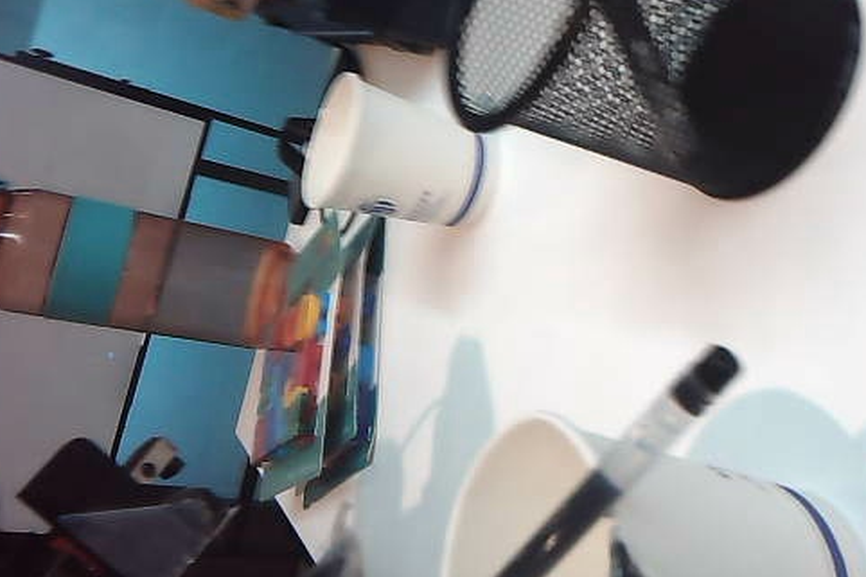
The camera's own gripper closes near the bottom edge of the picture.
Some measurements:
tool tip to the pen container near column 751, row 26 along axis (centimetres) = 17.0
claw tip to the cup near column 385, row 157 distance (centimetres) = 32.0
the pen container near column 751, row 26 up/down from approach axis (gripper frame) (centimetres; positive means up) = 1.0
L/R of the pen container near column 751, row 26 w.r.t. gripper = right
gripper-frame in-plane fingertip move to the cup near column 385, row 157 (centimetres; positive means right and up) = (-8.1, -9.4)
